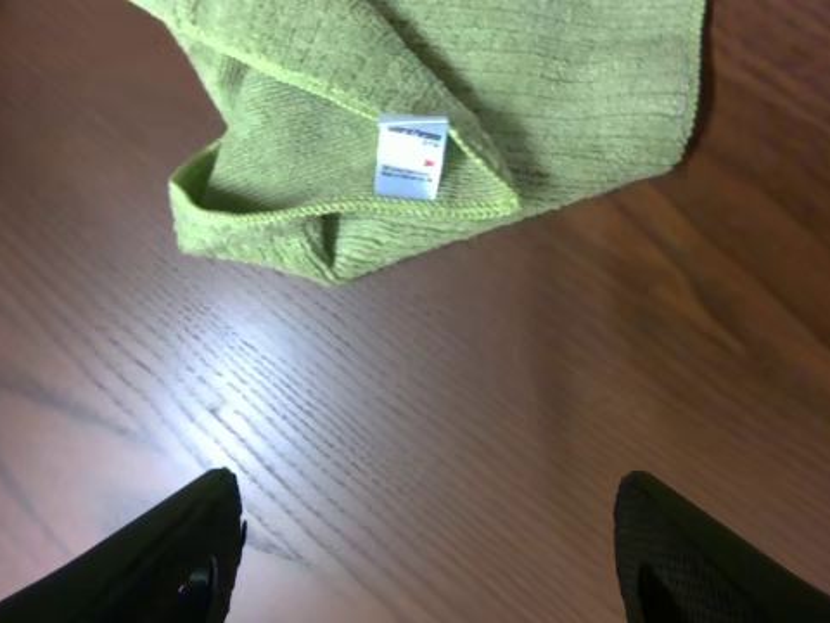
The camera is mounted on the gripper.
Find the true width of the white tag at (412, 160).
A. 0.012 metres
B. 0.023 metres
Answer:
B.
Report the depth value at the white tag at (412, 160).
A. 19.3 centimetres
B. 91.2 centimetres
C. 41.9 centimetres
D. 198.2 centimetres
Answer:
A.
